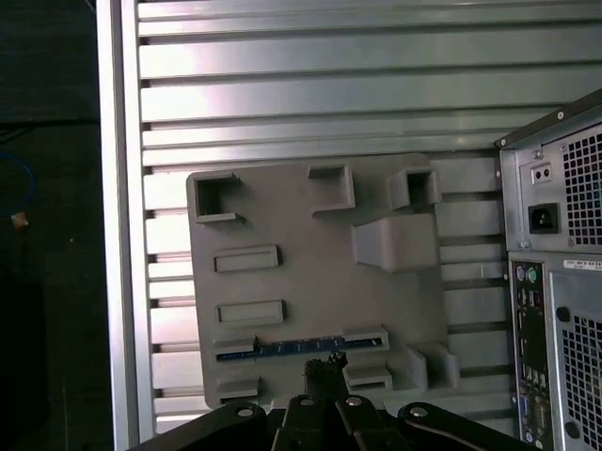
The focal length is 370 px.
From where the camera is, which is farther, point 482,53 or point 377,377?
point 482,53

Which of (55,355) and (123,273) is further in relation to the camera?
(55,355)

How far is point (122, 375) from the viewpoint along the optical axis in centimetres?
32.5

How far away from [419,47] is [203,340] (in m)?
0.329

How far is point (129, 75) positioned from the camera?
33.5cm

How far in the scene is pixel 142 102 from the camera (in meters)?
0.334

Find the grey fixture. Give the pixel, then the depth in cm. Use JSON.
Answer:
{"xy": [282, 206], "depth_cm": 32.6}

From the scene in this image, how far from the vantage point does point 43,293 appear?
3.665ft

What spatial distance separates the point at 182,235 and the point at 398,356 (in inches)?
8.59

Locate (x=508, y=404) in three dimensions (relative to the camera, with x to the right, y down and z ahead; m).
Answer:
(0.190, 0.159, 0.336)

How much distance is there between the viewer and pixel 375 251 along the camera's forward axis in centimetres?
25.0

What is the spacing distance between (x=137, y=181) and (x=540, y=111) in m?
0.374

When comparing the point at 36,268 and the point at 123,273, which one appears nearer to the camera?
the point at 123,273

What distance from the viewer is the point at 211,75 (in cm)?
33.8

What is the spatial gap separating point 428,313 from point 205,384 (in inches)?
8.04

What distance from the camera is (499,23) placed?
34.4cm

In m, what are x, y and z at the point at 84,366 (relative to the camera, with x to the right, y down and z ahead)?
(-0.647, 0.410, 1.108)

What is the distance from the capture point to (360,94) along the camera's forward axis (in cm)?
33.9
